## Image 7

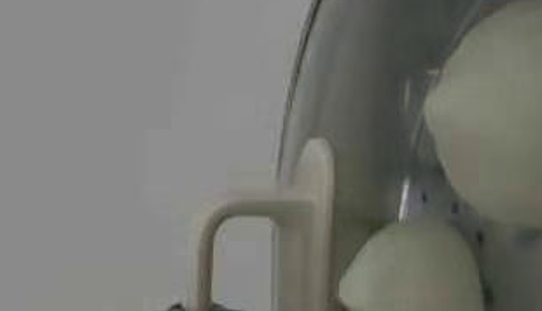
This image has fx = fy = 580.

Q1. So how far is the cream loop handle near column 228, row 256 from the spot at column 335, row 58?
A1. A straight line from the cream loop handle near column 228, row 256 to the spot at column 335, row 58 would be 0.312m long.

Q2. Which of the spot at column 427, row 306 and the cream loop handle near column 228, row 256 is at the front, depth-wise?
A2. Of the two, the spot at column 427, row 306 and the cream loop handle near column 228, row 256, the one nearest the camera is the spot at column 427, row 306.

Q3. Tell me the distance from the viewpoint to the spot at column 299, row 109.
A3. In this image, the depth of the spot at column 299, row 109 is roughly 0.287m.

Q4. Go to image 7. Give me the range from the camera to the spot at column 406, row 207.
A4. In camera coordinates, the spot at column 406, row 207 has a depth of 0.307m.

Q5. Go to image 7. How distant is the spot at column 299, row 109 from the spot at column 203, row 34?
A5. The spot at column 203, row 34 and the spot at column 299, row 109 are 0.248m apart.

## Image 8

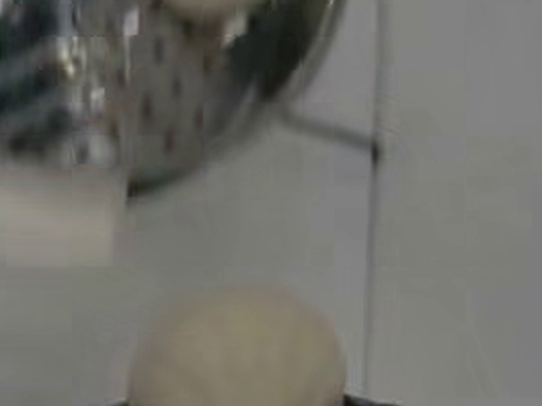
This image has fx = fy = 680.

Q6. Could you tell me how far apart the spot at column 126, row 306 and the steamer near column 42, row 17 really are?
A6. Between the spot at column 126, row 306 and the steamer near column 42, row 17, the distance is 0.229m.

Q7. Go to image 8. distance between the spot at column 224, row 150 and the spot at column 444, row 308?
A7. The real-world distance between the spot at column 224, row 150 and the spot at column 444, row 308 is approximately 0.370m.

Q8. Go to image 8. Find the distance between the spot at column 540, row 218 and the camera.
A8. Looking through the camera, the spot at column 540, row 218 is about 0.672m away.

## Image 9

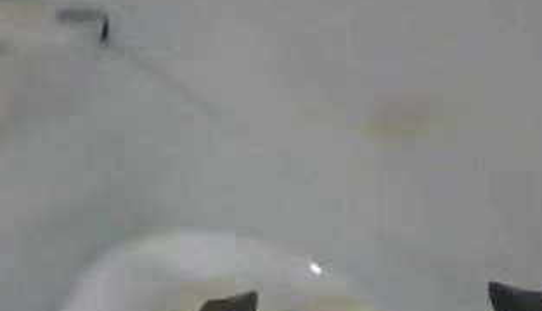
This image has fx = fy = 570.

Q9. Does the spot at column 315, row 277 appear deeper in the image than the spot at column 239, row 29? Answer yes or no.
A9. No

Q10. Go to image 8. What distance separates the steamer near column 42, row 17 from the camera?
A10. The range from the camera to the steamer near column 42, row 17 is 0.369m.

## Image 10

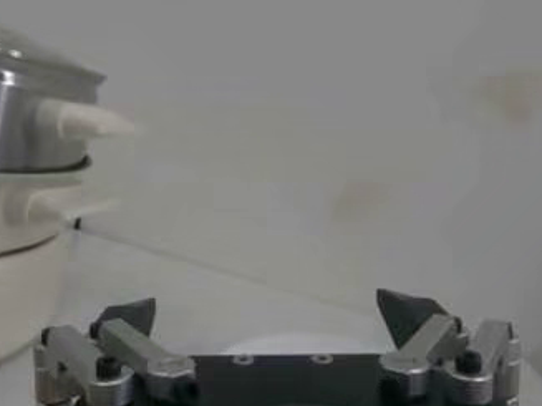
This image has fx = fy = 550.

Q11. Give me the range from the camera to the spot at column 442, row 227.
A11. The spot at column 442, row 227 is at a depth of 0.721m.

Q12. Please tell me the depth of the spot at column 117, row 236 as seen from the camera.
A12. The spot at column 117, row 236 lies at roughly 0.755m from the camera.

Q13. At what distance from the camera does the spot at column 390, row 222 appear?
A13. The spot at column 390, row 222 has a depth from the camera of 0.726m.

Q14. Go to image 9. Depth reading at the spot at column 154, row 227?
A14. The spot at column 154, row 227 lies at roughly 0.527m from the camera.

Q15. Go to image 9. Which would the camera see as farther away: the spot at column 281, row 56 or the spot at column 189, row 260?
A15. From the camera's viewpoint, the farther of the spot at column 281, row 56 and the spot at column 189, row 260 is the spot at column 281, row 56.

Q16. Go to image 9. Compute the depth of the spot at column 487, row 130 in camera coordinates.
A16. The distance between the lens and the spot at column 487, row 130 is 0.636m.

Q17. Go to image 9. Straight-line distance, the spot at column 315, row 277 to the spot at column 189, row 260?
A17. The spot at column 189, row 260 lies at a distance from the spot at column 315, row 277 of about 0.124m.

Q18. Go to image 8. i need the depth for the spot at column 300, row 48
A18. The distance from the camera to the spot at column 300, row 48 is 0.373m.

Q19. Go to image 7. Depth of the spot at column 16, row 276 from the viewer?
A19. The distance between the lens and the spot at column 16, row 276 is 0.493m.

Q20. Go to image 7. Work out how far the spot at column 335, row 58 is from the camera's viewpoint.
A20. The distance from the camera to the spot at column 335, row 58 comes out to 0.263m.

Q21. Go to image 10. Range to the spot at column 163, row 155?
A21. The distance from the camera to the spot at column 163, row 155 is 0.741m.

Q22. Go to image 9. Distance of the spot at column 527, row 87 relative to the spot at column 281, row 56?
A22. The real-world distance between the spot at column 281, row 56 and the spot at column 527, row 87 is approximately 0.288m.

